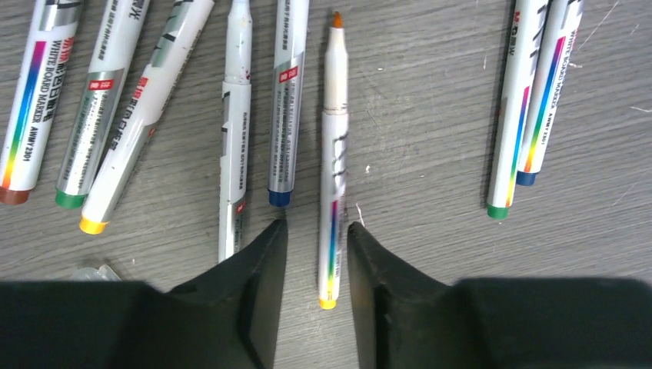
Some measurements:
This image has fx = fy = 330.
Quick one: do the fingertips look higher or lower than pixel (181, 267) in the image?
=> higher
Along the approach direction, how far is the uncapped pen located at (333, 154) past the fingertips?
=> 1.6 cm
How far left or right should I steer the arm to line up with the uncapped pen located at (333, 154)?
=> 0.8 cm to the right
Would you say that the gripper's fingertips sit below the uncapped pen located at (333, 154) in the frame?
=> yes
